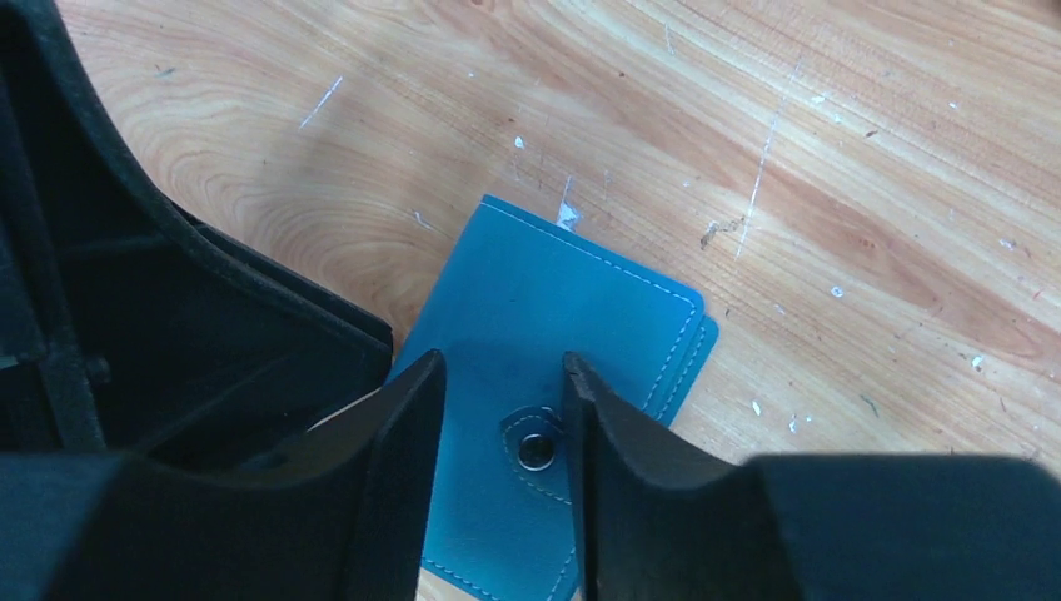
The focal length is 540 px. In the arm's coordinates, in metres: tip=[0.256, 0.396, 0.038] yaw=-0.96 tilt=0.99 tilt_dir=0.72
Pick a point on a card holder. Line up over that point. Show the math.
Card holder: pixel (539, 294)
Where the gripper would land: (505, 368)
Offset right in the image: about 0.010 m
Offset up in the image: about 0.020 m
Image right, in the arm's axes = (cos(yaw), sin(yaw)) = (cos(-0.96), sin(-0.96)) = (0.574, -0.819)
Image up, in the arm's axes = (-sin(yaw), cos(yaw)) = (0.819, 0.574)
Move = offset right * image right + offset up * image up = 0.010 * (0.574, -0.819) + 0.020 * (0.819, 0.574) = (0.022, 0.003) m
New position = tip + move = (0.256, 0.396) + (0.022, 0.003) = (0.278, 0.399) m
Distance to move = sqrt(0.022^2 + 0.003^2) = 0.022 m
Lined up already (within 0.02 m)? 0.022 >= 0.02, so no
